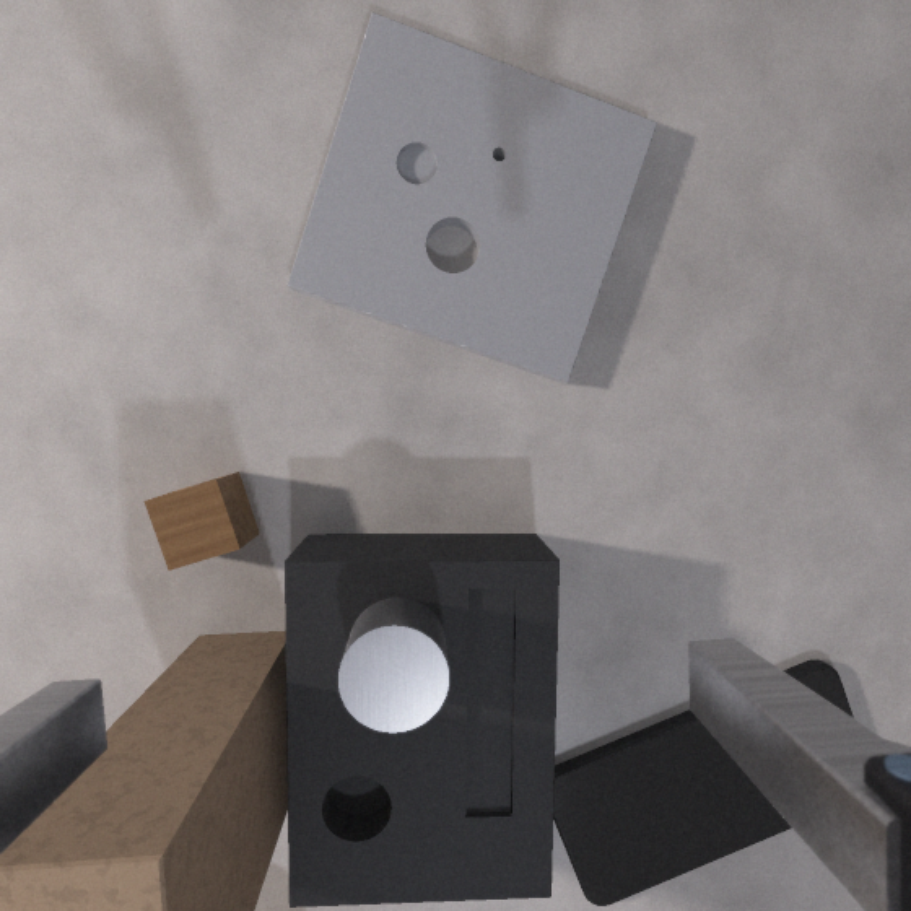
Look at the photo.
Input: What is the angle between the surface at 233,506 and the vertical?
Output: 1°.
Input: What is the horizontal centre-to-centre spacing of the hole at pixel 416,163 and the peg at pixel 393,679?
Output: 0.20 m.
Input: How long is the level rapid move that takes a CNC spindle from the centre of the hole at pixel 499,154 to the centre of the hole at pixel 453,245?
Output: 0.04 m.
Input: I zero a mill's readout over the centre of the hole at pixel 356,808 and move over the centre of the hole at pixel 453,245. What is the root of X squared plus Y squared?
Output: 0.24 m.
